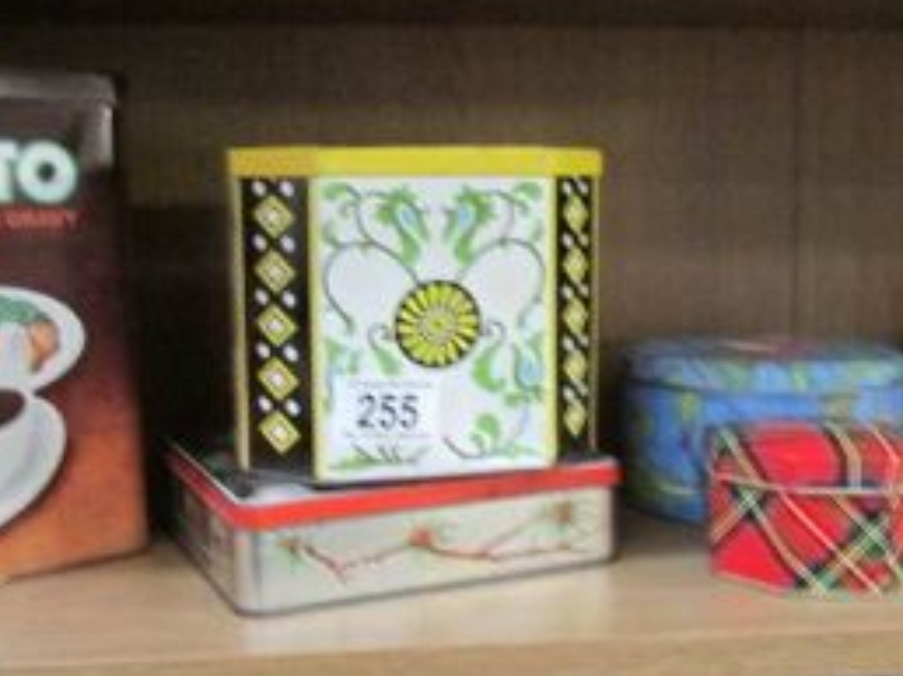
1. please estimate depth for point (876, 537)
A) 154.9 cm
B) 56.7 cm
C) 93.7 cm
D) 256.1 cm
B)
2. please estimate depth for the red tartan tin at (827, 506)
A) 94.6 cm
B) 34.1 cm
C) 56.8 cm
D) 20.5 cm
C)
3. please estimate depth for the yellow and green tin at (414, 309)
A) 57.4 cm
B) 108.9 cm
A)
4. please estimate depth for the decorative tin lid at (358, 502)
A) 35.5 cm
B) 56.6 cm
B)
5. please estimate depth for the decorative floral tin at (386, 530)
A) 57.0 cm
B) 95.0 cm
A)
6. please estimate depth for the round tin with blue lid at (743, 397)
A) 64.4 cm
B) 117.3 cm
A)
